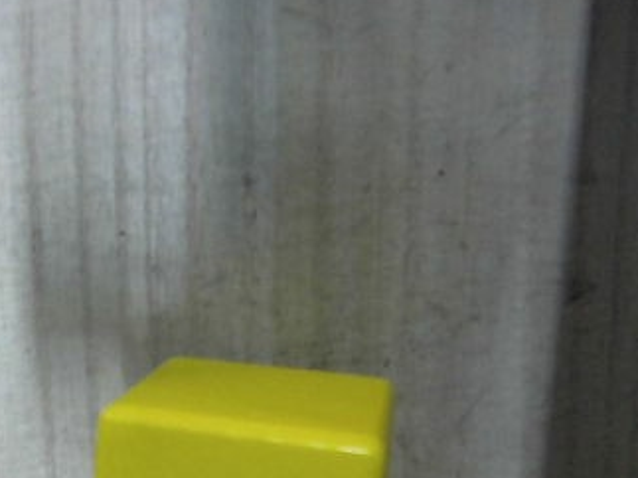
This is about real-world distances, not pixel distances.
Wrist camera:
(1) Between point (546, 336) and point (62, 135), how far is it?
Solution: about 11.7 cm
(2) Has point (593, 342) got more than 38 cm of space between it and the camera?
Solution: no
(3) What depth would a depth sensor at the camera report for point (546, 336)?
Solution: about 21.3 cm
(4) Taking 11 cm as the threshold, is point (62, 135) beyond it from the camera?
Solution: yes
(5) Which one is farther, camera-wise: point (477, 109) or point (196, 390)?
Solution: point (477, 109)
(6) Straight-line distance, point (508, 245) to point (66, 441)?
Solution: about 11.0 cm
(7) What is the depth value of point (66, 441)?
Solution: about 20.6 cm
(8) what depth is point (508, 245) at
Solution: about 20.9 cm
